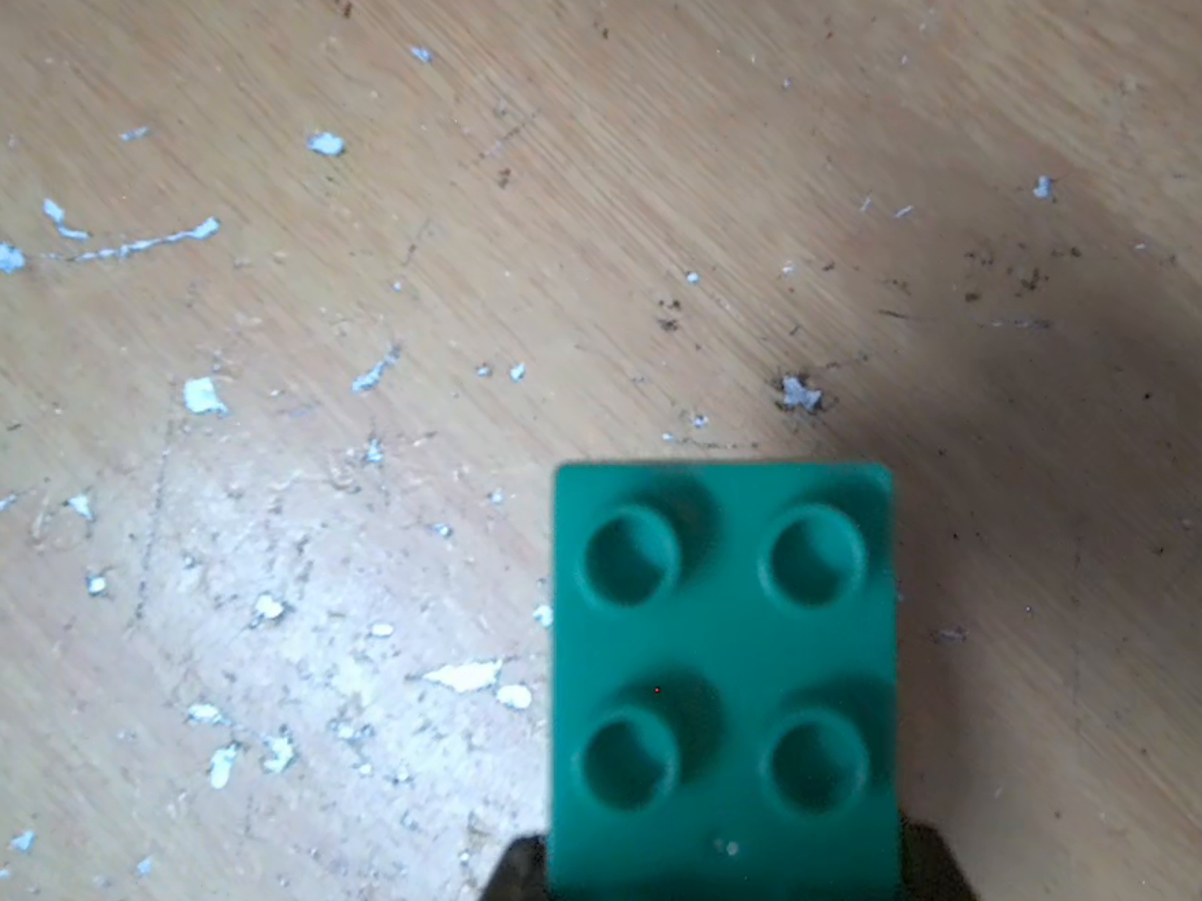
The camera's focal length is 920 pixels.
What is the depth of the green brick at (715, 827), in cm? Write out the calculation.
Actual span ≈ 3.0 cm
Edges: (551, 828), (898, 826)
Span in pixels = √((898 - 551)² + (828 - 826)²) = 347 px
Distance from the camera = focal length × actual span / span in pixels = 920 × 3.0 / 347 = 8.0 cm
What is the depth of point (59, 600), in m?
0.183
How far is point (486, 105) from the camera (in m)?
0.177
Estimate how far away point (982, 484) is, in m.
0.168
